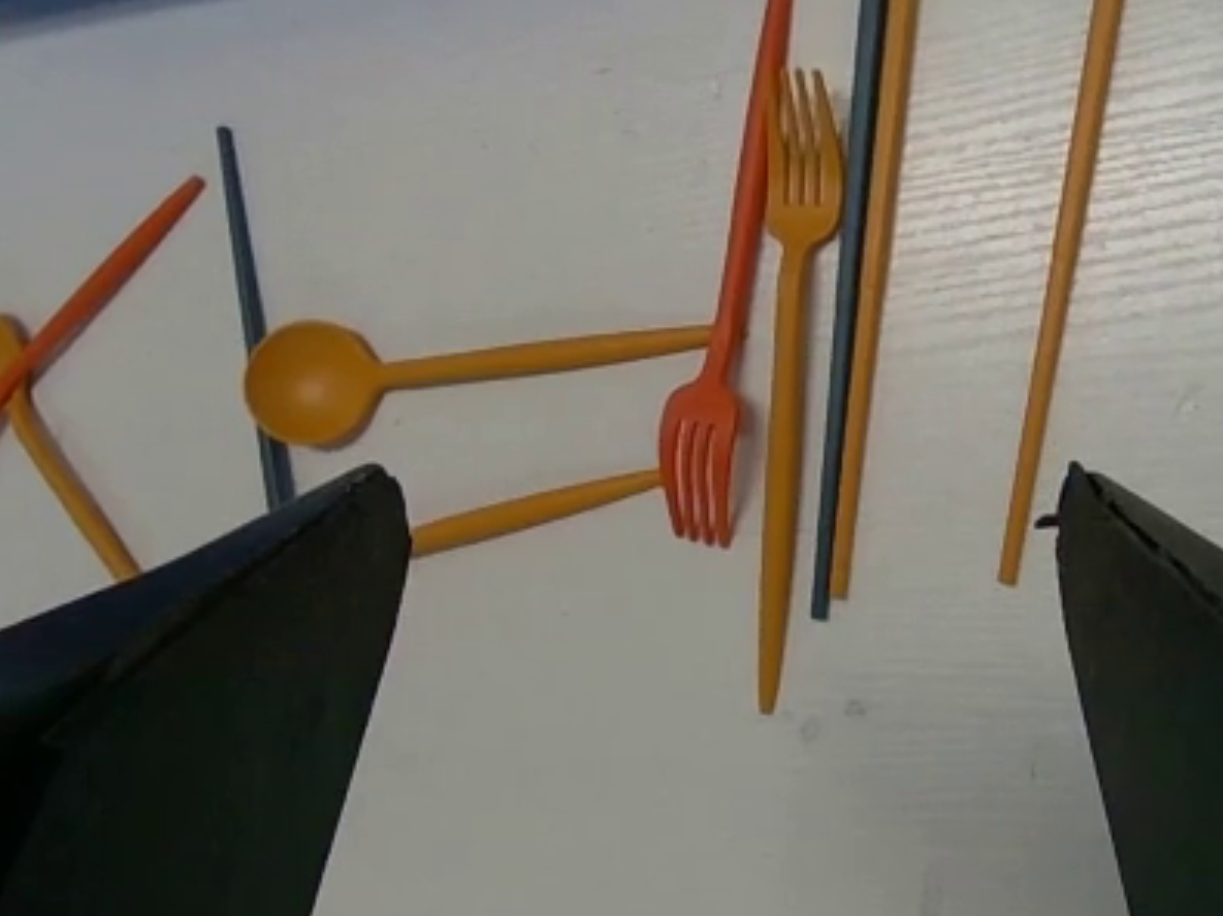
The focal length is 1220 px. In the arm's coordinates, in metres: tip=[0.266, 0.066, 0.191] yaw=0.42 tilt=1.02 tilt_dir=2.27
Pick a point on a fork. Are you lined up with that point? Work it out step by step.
Fork: pixel (803, 143)
Spot straight below the gripper: (1038, 474)
Error right in the picture ≈ -0.064 m
Error up in the picture ≈ 0.091 m
Picture right, in the arm's axes = (cos(yaw), sin(yaw)) = (cos(0.42), sin(0.42)) = (0.913, 0.408)
Picture up, in the arm's axes = (-sin(yaw), cos(yaw)) = (-0.408, 0.913)
Move = error right · picture right + error up · picture up = -0.064 · (0.913, 0.408) + 0.091 · (-0.408, 0.913) = (-0.096, 0.057) m
New position = tip + move = (0.266, 0.066) + (-0.096, 0.057) = (0.170, 0.123) m
Distance to move = √((-0.096)² + 0.057²) = 0.112 m
Lined up (within 0.02 m)? 0.112 ≥ 0.02, so no
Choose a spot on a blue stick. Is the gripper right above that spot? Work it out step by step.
Blue stick: pixel (874, 17)
Spot straight below the gripper: (1038, 474)
Error right in the picture ≈ -0.042 m
Error up in the picture ≈ 0.124 m
Picture right, in the arm's axes = (cos(yaw), sin(yaw)) = (cos(0.42), sin(0.42)) = (0.913, 0.408)
Picture up, in the arm's axes = (-sin(yaw), cos(yaw)) = (-0.408, 0.913)
Move = error right · picture right + error up · picture up = -0.042 · (0.913, 0.408) + 0.124 · (-0.408, 0.913) = (-0.089, 0.096) m
New position = tip + move = (0.266, 0.066) + (-0.089, 0.096) = (0.177, 0.162) m
Distance to move = √((-0.089)² + 0.096²) = 0.131 m
Lined up (within 0.02 m)? 0.131 ≥ 0.02, so no
